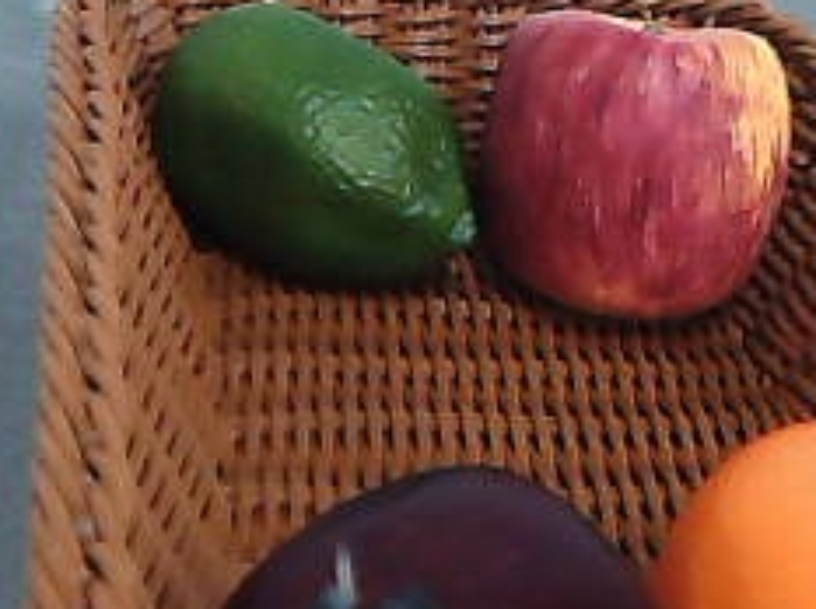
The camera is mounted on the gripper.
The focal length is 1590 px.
<question>Depth reading at the red apple @ x=639, y=138 in inches?</question>
<answer>around 13.4 inches</answer>
<question>Depth reading at the wicker basket in inches?</question>
<answer>around 13.1 inches</answer>
<question>I'm curious how wide the red apple @ x=639, y=138 is. Give it in inches.</question>
<answer>around 2.7 inches</answer>
<question>how far is the wicker basket @ x=218, y=400 from the red apple @ x=639, y=138 in real life
Give it in inches.</question>
<answer>around 4.2 inches</answer>
